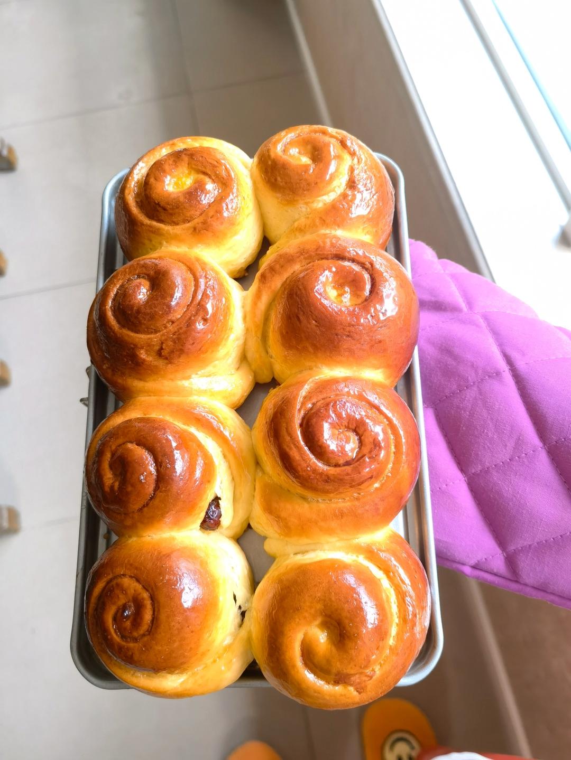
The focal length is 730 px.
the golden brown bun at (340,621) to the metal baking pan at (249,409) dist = 13.1 cm.
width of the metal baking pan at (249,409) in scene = 17.7 cm.
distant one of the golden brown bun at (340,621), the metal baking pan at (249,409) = The metal baking pan.
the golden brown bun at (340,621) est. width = 8.5 cm.
